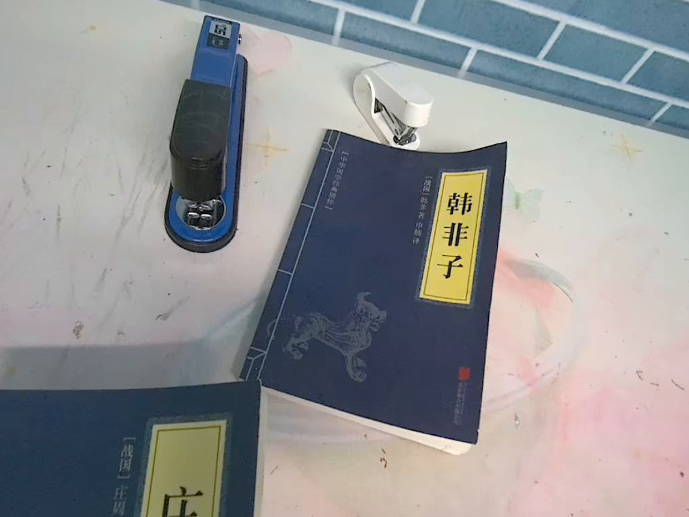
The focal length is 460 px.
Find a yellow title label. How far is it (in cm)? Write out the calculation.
Location: (458, 213)
Edges: (444, 302), (461, 171)
Apparent size = √((461 − 444)² + (302 − 171)²) = 132 px
True size ≈ 8.7 cm
Distance = focal length × true size / apparent size = 460 × 8.7 / 132 = 30.3 cm
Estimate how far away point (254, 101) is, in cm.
32.9
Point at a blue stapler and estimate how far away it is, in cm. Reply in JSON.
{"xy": [212, 98], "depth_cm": 24.7}
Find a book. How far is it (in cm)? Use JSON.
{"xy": [371, 332], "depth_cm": 26.5}
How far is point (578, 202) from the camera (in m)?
0.370
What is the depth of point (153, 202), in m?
0.277
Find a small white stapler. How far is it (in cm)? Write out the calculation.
Location: (394, 104)
Edges: (371, 128), (415, 83)
Apparent size = √((415 − 371)² + (128 − 83)²) = 63 px
True size ≈ 4.3 cm
Distance = focal length × true size / apparent size = 460 × 4.3 / 63 = 31.4 cm
